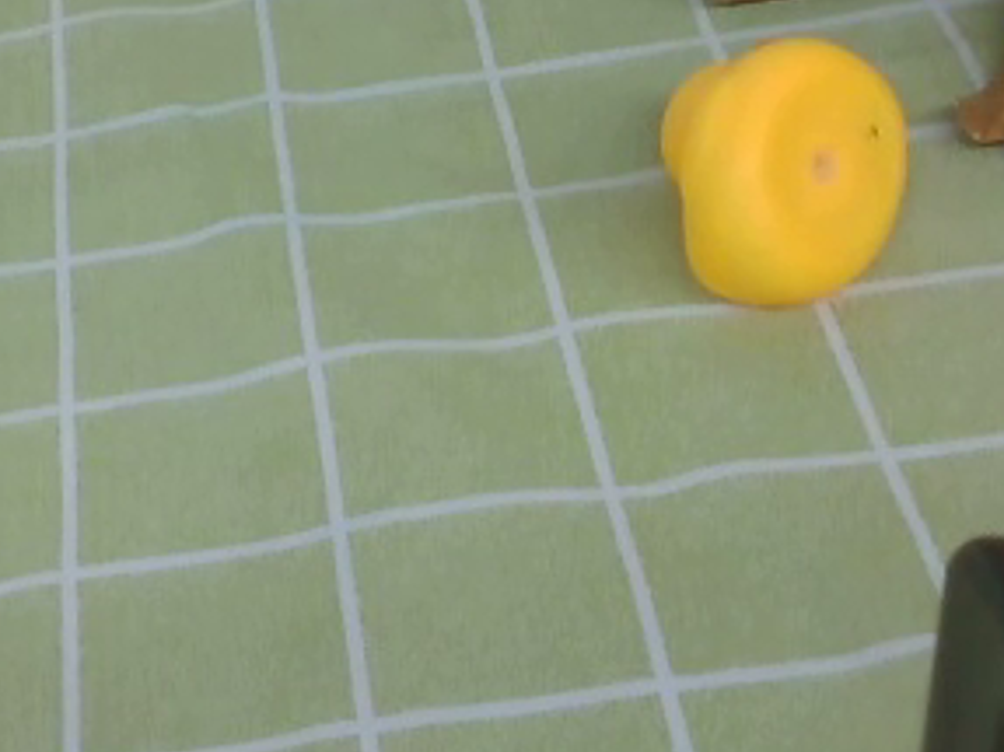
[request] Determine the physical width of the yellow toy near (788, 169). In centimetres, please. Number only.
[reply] 4.1
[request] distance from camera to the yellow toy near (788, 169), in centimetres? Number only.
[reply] 36.8
